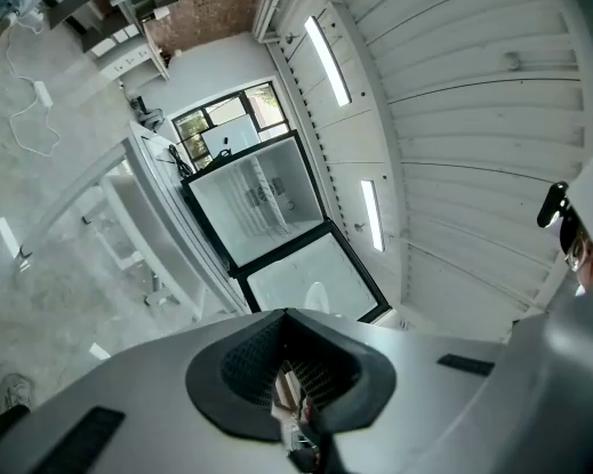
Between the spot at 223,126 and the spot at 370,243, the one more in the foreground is the spot at 223,126.
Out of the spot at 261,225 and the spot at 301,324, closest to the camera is the spot at 301,324.
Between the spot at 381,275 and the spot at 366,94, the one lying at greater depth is the spot at 381,275.
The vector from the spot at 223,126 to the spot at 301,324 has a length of 10.8 ft.
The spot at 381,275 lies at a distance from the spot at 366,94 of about 11.6 ft.
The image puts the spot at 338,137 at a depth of 9.0 ft.
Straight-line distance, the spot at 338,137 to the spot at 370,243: 7.3 ft.
